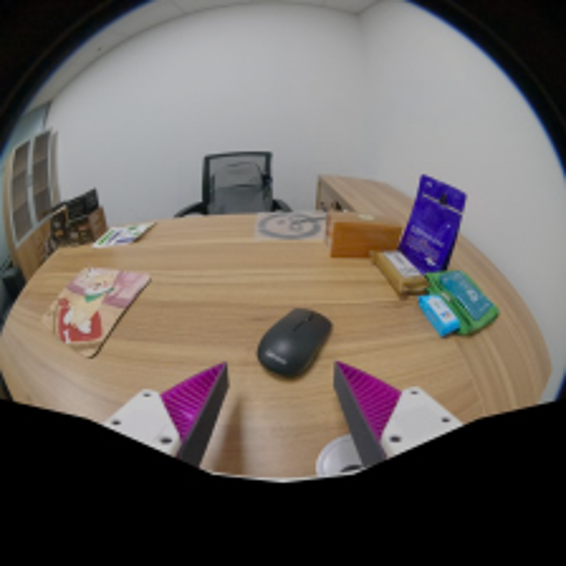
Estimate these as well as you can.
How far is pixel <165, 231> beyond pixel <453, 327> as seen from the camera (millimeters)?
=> about 279 millimeters
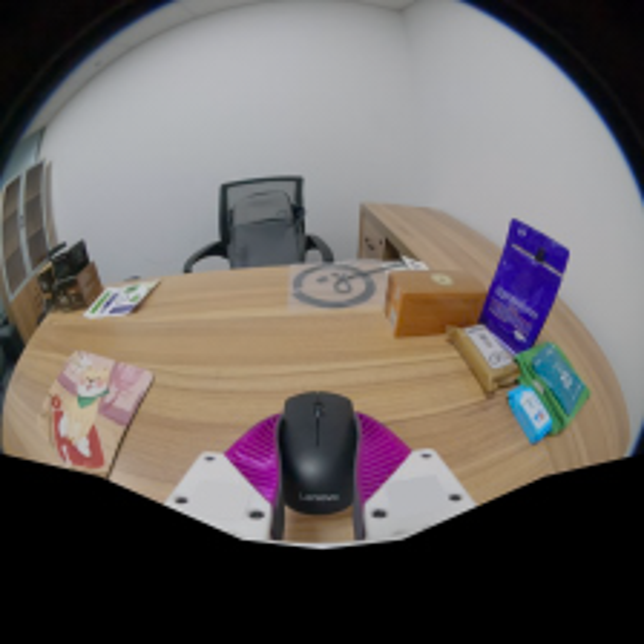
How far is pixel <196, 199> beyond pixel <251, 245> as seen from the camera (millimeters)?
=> about 354 millimeters
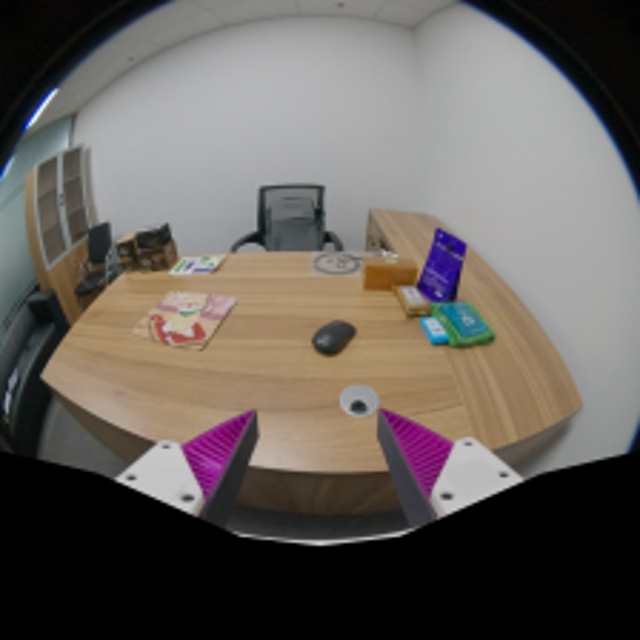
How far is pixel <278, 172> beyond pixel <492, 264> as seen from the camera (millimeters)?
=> about 759 millimeters
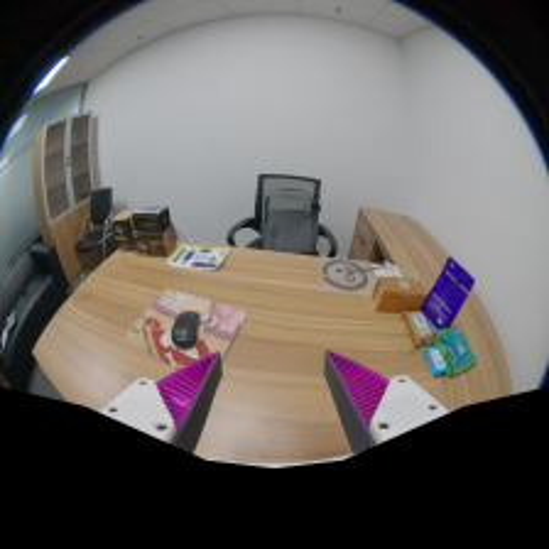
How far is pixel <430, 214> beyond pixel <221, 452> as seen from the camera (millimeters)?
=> about 853 millimeters
